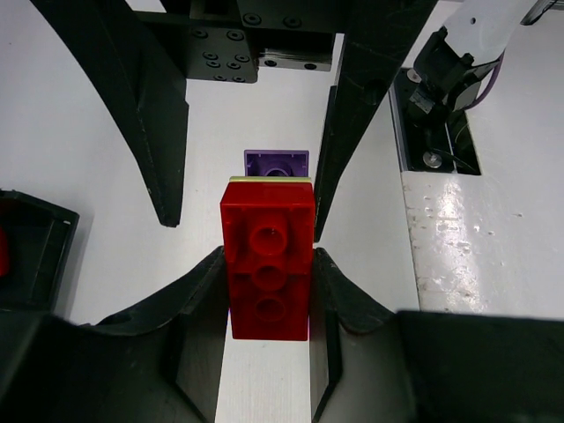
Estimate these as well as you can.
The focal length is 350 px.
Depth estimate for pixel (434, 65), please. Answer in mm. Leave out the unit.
427
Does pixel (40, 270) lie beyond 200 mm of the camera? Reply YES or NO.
YES.
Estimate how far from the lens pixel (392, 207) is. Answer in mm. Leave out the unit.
478
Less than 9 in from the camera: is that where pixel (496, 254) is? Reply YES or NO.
NO.
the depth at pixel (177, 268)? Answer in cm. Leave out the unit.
41.7
